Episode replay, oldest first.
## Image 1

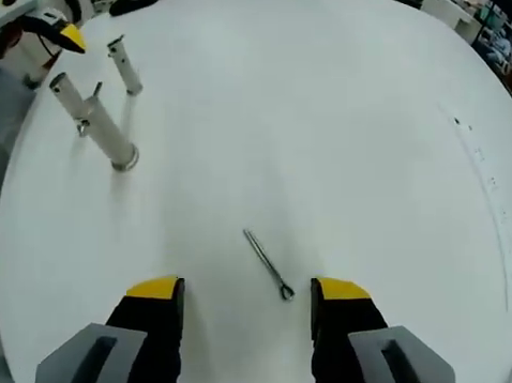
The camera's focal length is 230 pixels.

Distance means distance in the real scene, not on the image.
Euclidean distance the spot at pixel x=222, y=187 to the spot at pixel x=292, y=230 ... 56 mm
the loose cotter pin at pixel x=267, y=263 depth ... 135 mm
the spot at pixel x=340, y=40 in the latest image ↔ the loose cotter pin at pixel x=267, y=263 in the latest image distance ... 294 mm
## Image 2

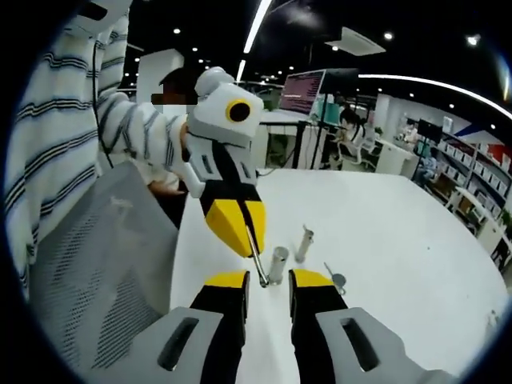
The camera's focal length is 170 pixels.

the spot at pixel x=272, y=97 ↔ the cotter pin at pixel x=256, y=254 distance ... 5455 mm
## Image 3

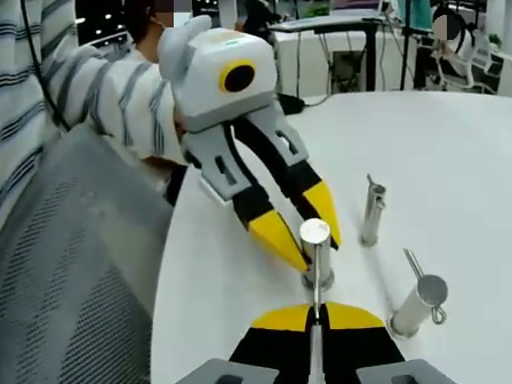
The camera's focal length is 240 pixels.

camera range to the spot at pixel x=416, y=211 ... 208 mm
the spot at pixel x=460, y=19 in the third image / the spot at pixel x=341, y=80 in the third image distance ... 1250 mm
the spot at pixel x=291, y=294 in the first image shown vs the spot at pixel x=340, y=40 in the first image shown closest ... The spot at pixel x=291, y=294 in the first image shown
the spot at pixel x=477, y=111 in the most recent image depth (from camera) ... 351 mm
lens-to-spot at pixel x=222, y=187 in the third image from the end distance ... 155 mm
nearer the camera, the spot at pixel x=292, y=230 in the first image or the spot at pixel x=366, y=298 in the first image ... The spot at pixel x=366, y=298 in the first image
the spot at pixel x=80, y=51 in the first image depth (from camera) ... 161 mm
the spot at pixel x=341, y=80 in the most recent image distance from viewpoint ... 1874 mm
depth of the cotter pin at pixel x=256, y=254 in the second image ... 119 mm
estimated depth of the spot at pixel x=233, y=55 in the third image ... 135 mm
